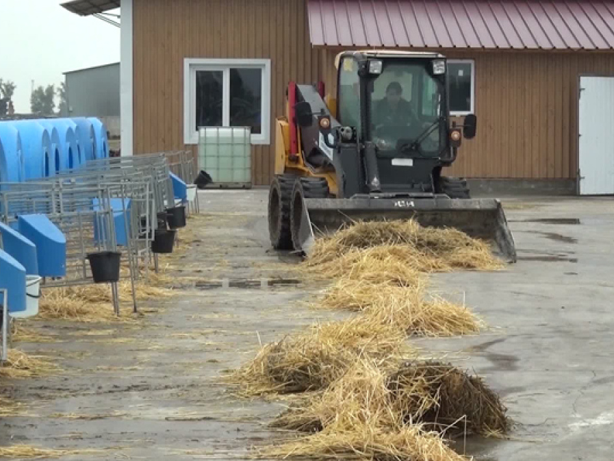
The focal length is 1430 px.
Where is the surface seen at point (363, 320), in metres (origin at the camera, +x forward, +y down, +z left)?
(10.95, 0.69, -0.43)

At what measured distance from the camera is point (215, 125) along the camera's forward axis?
32.0 meters

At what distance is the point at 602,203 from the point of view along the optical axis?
2738cm

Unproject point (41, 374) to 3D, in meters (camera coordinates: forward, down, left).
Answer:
(9.49, 0.95, 1.75)

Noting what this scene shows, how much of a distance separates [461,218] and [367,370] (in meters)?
8.99

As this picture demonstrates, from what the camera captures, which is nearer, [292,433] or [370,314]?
[292,433]

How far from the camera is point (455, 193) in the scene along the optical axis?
59.1 feet

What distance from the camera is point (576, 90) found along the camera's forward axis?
30.1 meters

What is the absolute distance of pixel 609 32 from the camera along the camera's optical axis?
97.4 ft

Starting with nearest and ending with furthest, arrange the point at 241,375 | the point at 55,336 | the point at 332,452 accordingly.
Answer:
the point at 332,452, the point at 241,375, the point at 55,336

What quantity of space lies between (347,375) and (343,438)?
99 centimetres

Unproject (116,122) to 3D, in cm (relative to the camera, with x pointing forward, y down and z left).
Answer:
(4698, -354, 622)

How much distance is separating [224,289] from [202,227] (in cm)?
763

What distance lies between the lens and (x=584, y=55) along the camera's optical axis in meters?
30.0

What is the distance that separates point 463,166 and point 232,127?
203 inches

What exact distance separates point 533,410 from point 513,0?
23757 mm

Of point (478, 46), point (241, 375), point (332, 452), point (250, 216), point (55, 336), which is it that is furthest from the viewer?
point (478, 46)

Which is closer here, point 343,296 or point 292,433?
point 292,433

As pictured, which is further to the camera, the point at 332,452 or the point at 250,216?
the point at 250,216

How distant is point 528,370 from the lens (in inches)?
380

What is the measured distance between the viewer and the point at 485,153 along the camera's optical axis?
98.4ft

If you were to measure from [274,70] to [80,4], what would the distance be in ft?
17.4

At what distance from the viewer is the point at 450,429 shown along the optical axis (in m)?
7.82
